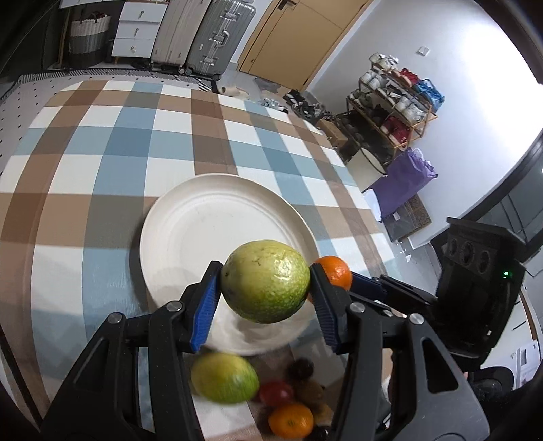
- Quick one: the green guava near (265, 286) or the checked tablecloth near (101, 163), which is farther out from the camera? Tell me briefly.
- I think the checked tablecloth.
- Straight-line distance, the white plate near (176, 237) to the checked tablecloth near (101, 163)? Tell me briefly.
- Approximately 142 mm.
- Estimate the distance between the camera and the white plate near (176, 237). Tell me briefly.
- Its depth is about 196 mm.
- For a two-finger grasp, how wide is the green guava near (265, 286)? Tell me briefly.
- Close to 45 mm.
